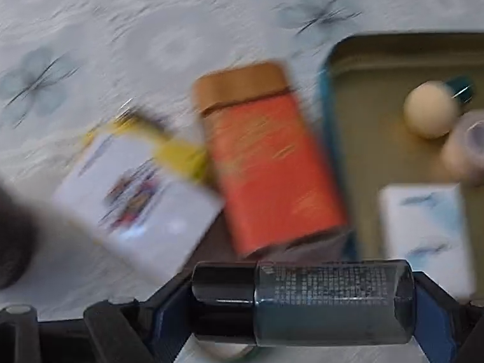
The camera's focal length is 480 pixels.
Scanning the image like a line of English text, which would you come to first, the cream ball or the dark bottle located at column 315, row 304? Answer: the dark bottle
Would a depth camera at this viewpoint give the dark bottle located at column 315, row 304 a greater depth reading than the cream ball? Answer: no
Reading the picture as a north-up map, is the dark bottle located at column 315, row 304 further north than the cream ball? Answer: no
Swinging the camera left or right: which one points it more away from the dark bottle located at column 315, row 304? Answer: left
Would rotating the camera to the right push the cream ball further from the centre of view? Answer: no
